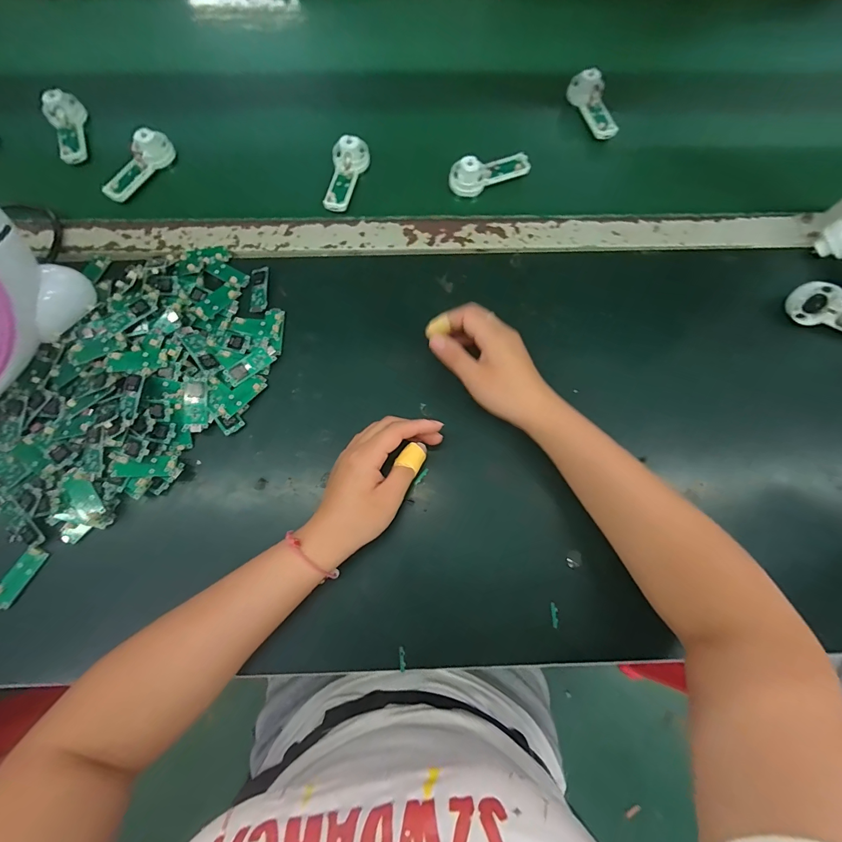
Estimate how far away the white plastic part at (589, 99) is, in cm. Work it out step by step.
Edges: (583, 70), (605, 140)
Physical size ~ 9.1 cm
Apparent size = sqrt((605 - 583)**2 + (140 - 70)**2) = 73 px
Focal length ~ 390 px
Distance from the camera = focal length * physical size / apparent size = 390 * 9.1 / 73 = 48.6 cm
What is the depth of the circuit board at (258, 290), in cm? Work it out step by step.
Edges: (259, 267), (258, 314)
Physical size ~ 4.8 cm
Apparent size = sqrt((259 - 258)**2 + (314 - 267)**2) = 47 px
Distance from the camera = focal length * physical size / apparent size = 390 * 4.8 / 47 = 39.8 cm
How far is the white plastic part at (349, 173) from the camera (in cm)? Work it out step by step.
Edges: (354, 135), (340, 213)
Physical size ~ 8.9 cm
Apparent size = sqrt((354 - 340)**2 + (213 - 135)**2) = 79 px
Distance from the camera = focal length * physical size / apparent size = 390 * 8.9 / 79 = 43.9 cm
